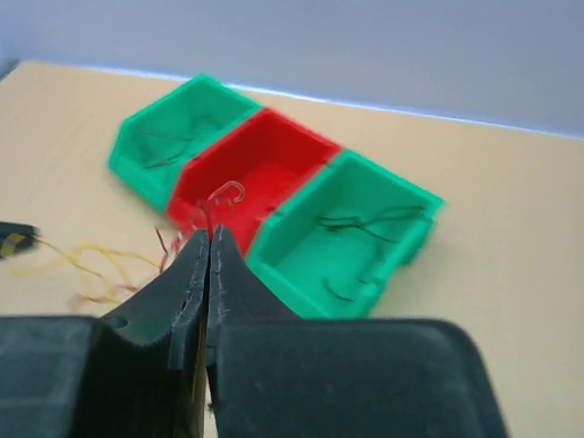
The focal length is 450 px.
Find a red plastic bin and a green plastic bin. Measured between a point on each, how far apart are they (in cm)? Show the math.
Red plastic bin: pixel (270, 154), depth ≈ 59.4 cm
Green plastic bin: pixel (326, 252), depth ≈ 49.7 cm
Offset in the image plane ≈ 12.5 cm
Depth offset = 59.4 - 49.7 = 9.7 cm
Straight-line distance = √(offset in the image plane² + depth offset²) = √(12.5² + 9.7²) = 15.8 cm
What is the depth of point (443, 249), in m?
0.494
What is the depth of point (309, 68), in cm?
67.1
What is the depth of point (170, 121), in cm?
61.2
